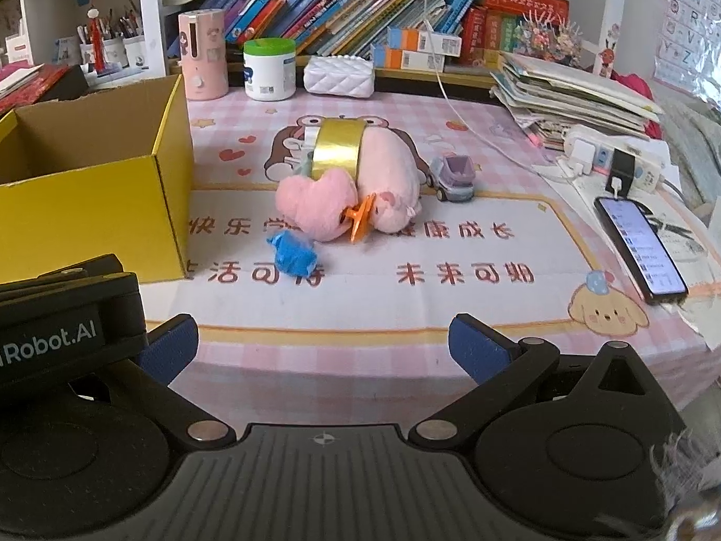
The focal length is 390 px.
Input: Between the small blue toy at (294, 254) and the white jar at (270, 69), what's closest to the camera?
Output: That's the small blue toy.
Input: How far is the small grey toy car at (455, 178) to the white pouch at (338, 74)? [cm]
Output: ~35.0 cm
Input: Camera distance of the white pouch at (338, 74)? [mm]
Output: 659 mm or so.
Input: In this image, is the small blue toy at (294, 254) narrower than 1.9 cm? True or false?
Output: False.
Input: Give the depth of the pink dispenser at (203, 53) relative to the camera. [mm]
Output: Looks like 627 mm.
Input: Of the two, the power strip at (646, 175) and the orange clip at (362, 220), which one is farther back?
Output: It's the power strip.
